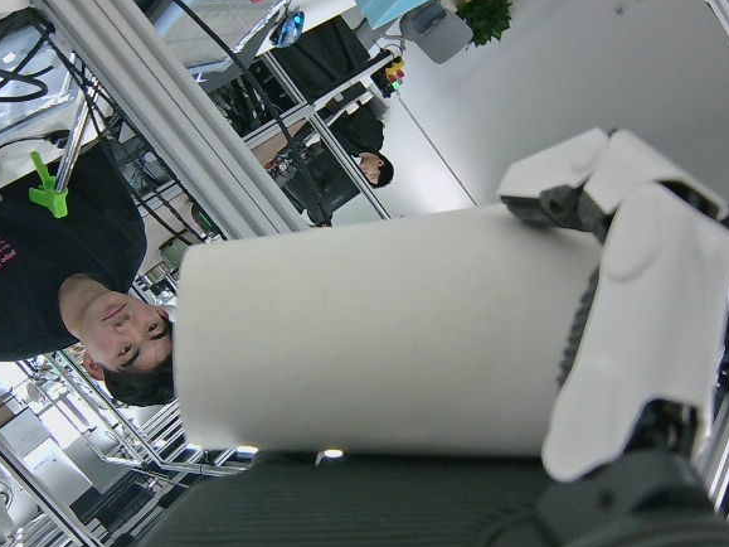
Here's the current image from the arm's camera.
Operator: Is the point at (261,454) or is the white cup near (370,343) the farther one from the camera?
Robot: the point at (261,454)
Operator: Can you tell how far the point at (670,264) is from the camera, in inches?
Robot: 3.2 in
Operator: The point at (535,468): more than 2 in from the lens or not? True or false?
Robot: true
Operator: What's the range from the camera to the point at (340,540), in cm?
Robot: 8.1 cm
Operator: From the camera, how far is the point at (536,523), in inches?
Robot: 3.1 in
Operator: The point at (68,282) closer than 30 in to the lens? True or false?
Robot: false
